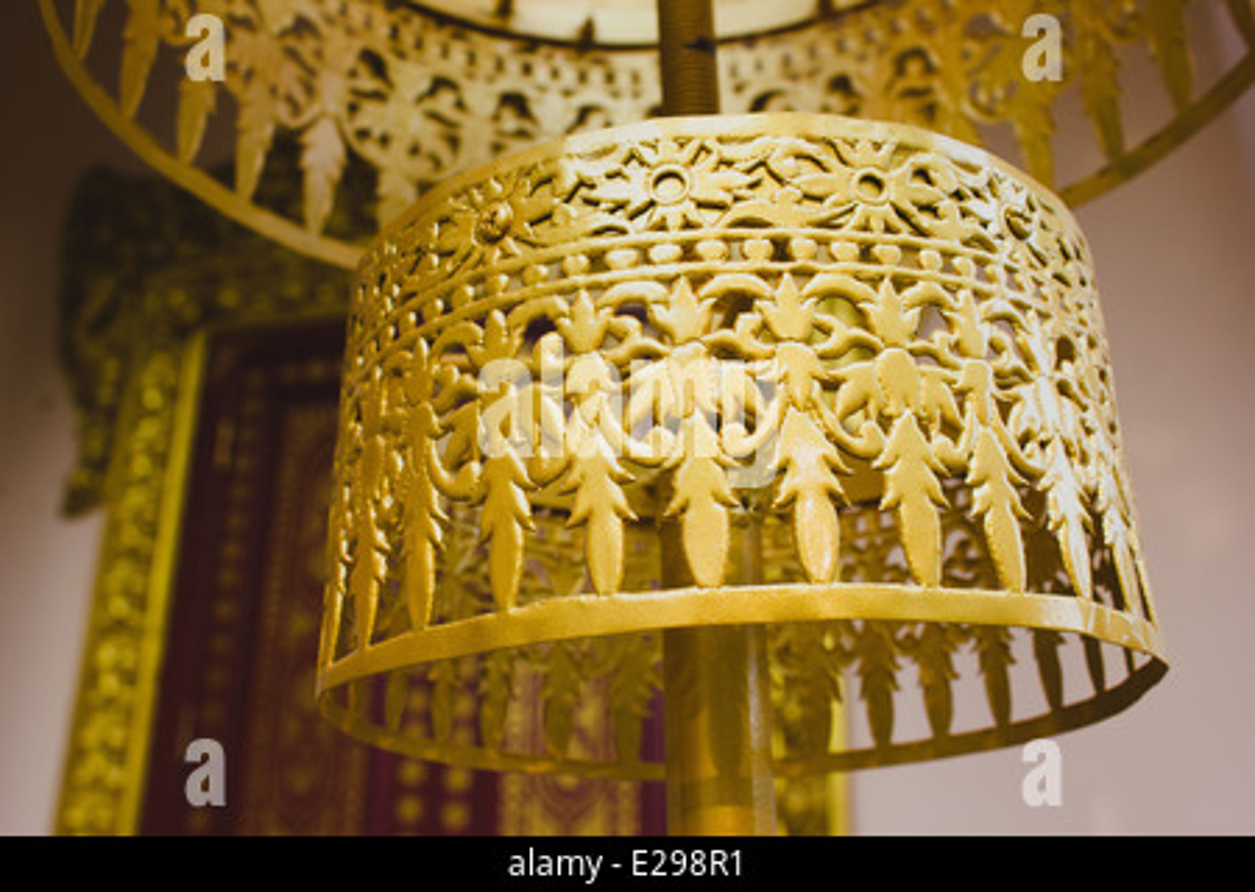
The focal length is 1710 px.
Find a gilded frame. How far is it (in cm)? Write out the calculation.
Location: (149, 455)
Endpoints: (104, 177), (138, 829)
Apparent size = √((138 − 104)² + (829 − 177)²) = 653 px
Actual size ≈ 110.0 cm
Distance from the camera = focal length × actual size / apparent size = 1710 × 110.0 / 653 = 288.1 cm
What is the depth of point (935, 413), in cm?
133.1
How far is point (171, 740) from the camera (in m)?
2.637
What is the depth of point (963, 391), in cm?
135.2
